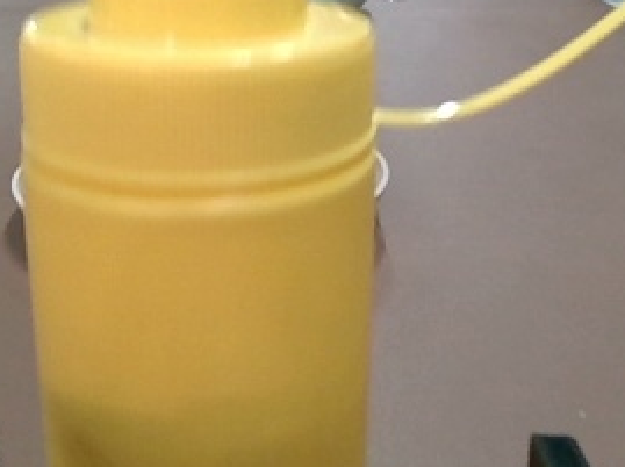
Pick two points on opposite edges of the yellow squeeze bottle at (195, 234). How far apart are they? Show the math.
Physical size ≈ 5.2 cm
Edge pixels: (26, 234), (372, 234)
Size in the image = 372 - 26 = 346 px
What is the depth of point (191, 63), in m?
0.12
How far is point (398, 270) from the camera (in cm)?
42.4
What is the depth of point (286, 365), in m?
0.13
